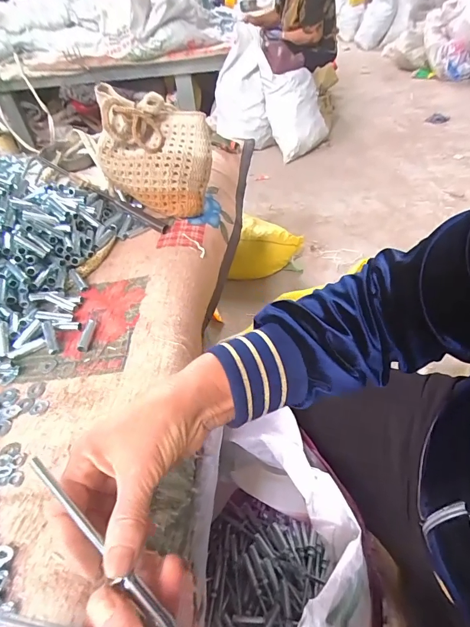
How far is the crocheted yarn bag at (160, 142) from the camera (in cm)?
62.3
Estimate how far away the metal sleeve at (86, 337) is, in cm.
44.3
